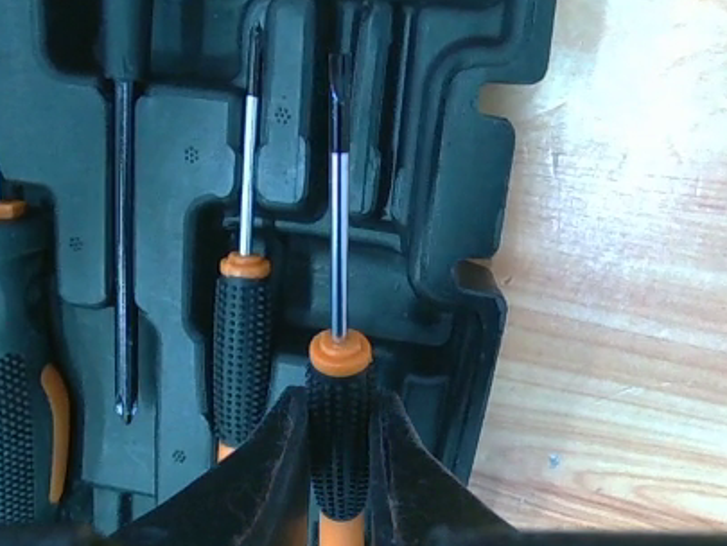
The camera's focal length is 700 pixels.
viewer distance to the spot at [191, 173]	0.151 metres
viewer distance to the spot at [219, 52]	0.155 metres
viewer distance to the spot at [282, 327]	0.163 metres
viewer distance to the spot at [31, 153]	0.158 metres
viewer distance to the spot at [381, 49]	0.138 metres
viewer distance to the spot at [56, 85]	0.153 metres
